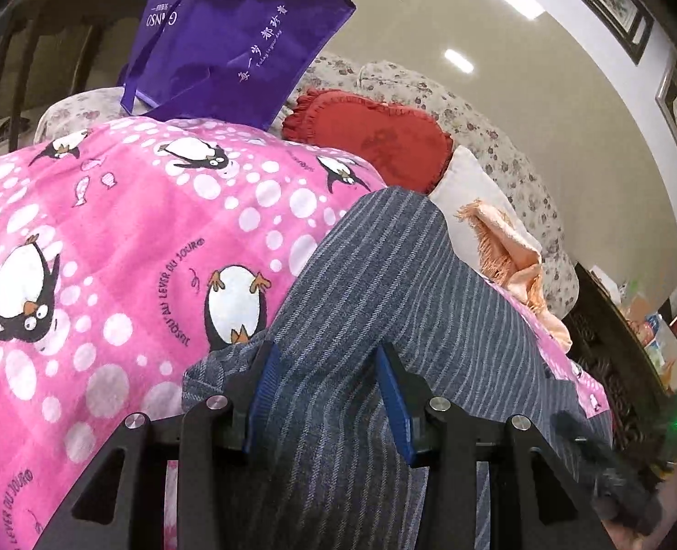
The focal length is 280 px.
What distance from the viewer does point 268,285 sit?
0.139 metres

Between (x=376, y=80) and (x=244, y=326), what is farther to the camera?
(x=376, y=80)

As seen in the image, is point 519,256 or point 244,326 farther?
point 519,256

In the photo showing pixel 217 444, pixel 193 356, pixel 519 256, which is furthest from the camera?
pixel 519 256

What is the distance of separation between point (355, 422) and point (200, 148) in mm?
189

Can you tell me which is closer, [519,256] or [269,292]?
[269,292]

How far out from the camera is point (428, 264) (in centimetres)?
14.7

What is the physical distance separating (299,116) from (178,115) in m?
0.362

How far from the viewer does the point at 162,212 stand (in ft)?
0.412

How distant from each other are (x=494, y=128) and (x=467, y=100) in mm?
120

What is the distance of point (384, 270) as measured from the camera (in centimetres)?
13.2

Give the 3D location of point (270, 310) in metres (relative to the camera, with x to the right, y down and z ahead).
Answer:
(-0.033, 0.017, 0.134)

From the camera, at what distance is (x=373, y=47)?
67.7 centimetres

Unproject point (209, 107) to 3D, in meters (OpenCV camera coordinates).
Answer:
(-0.180, -0.241, 0.319)

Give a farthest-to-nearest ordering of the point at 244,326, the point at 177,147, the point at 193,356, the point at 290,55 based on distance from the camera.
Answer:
1. the point at 290,55
2. the point at 177,147
3. the point at 244,326
4. the point at 193,356

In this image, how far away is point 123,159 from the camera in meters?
0.130

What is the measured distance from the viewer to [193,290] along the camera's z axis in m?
0.118

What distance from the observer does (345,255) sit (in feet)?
0.429

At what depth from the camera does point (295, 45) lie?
0.331 metres

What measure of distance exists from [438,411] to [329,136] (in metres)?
0.618

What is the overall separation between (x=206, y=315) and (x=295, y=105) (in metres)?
0.686

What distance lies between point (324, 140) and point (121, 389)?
24.01 inches

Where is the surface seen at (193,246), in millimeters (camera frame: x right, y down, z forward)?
(-72, -15, 128)
